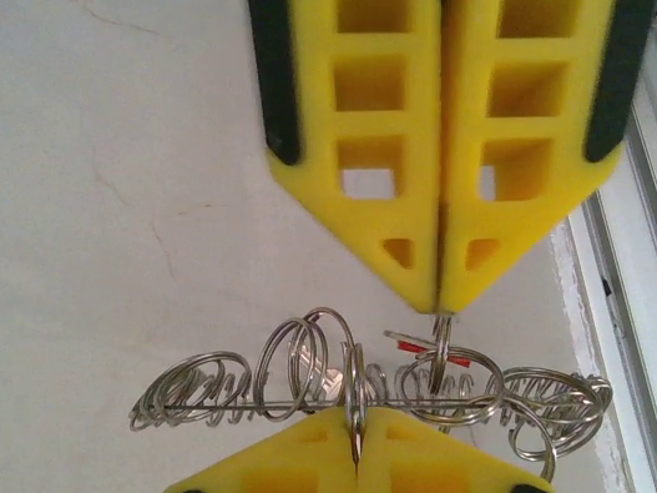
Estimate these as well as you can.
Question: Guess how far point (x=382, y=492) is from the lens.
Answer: 62 mm

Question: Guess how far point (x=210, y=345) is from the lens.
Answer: 267 mm

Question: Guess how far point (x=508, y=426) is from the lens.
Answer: 230 mm

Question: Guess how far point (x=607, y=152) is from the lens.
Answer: 71 mm

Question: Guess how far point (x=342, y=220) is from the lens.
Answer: 76 mm

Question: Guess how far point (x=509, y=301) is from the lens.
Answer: 245 mm

